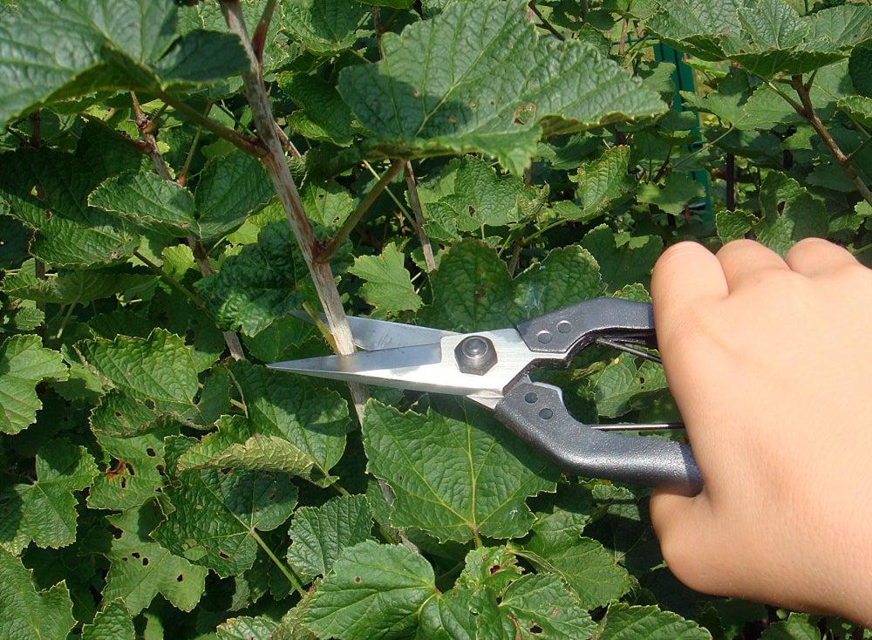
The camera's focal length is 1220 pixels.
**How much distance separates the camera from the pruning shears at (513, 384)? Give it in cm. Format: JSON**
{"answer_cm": 36.1}

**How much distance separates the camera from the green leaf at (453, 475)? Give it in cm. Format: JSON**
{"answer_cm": 37.6}

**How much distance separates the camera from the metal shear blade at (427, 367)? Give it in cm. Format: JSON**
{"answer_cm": 35.9}

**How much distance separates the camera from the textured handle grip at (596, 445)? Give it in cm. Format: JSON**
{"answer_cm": 34.3}

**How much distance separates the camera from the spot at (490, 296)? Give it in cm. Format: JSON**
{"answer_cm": 39.1}

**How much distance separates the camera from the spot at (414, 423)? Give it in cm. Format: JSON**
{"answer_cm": 37.2}

